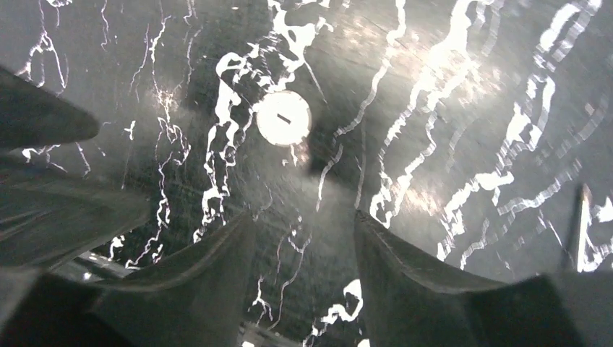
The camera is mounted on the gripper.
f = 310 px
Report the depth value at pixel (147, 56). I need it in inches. Around 9.0 in.
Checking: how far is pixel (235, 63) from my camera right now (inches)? Around 8.7 in.
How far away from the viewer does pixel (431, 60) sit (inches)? Around 7.8 in.
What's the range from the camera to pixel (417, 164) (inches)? Around 8.6 in.
